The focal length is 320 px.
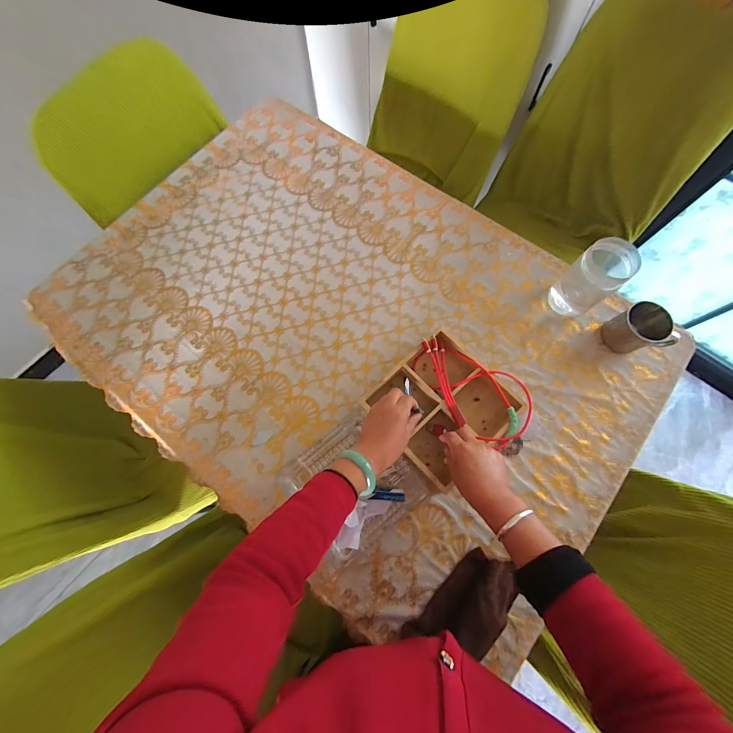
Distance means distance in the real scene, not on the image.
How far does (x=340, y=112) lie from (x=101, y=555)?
225.7 cm

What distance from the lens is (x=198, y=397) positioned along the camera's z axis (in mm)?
591

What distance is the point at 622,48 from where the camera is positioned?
694 millimetres

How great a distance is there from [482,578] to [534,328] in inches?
17.19

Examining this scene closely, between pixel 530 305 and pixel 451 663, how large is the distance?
0.574 metres

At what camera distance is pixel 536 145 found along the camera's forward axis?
927 millimetres

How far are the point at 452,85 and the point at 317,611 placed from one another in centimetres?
136.6

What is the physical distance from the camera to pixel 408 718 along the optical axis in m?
0.208

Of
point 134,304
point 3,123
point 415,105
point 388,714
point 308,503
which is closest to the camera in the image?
point 388,714

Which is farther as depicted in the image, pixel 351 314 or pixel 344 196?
pixel 344 196

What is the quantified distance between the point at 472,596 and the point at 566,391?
0.378 meters

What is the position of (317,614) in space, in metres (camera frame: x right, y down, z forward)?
(-0.114, 0.576, 0.748)

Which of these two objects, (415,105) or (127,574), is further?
(415,105)

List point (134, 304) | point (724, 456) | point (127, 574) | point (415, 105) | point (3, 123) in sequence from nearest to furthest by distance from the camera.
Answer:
point (127, 574)
point (134, 304)
point (415, 105)
point (3, 123)
point (724, 456)

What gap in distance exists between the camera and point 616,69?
0.723m

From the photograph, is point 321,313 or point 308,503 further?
point 321,313

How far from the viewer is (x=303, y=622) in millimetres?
721

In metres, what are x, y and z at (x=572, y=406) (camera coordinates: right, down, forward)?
(0.371, 0.072, 0.581)

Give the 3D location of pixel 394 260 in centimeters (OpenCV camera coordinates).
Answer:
(5.8, -21.9, 66.6)

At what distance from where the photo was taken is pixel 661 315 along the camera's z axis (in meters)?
0.542

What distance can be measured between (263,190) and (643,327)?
812 mm

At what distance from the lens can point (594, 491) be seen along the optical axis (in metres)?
0.532

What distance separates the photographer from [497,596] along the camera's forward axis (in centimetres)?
47.5
